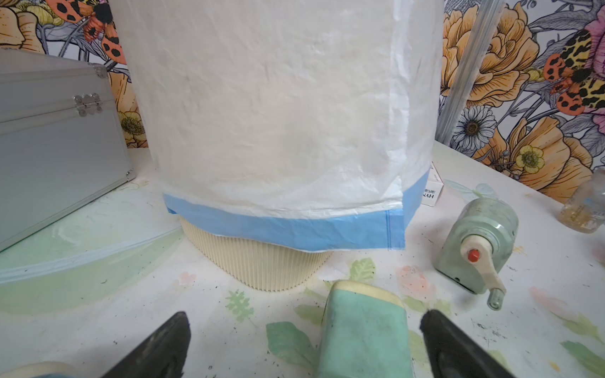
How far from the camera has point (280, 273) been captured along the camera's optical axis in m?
0.238

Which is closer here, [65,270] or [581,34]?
[65,270]

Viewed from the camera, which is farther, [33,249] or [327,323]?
[33,249]

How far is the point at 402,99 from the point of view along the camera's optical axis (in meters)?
0.132

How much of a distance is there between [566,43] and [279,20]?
724 mm

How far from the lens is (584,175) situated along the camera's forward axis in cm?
48.5

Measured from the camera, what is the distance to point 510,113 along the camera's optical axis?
23.89 inches

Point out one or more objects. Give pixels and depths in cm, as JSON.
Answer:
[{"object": "mint-green sharpener", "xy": [363, 349], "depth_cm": 13.8}]

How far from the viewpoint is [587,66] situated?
470 millimetres

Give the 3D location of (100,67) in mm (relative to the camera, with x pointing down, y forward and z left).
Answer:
(-151, 326, 267)

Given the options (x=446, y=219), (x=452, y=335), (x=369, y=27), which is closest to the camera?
(x=452, y=335)

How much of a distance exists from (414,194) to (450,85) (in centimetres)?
69.5

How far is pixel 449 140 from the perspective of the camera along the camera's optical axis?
0.774 m

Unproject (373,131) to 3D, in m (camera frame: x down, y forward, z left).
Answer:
(-0.032, 0.138, -0.042)

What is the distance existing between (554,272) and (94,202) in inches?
25.40

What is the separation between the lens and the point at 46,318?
21.5cm

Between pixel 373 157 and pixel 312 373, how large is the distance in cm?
17.2

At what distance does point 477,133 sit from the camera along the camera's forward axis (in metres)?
0.689
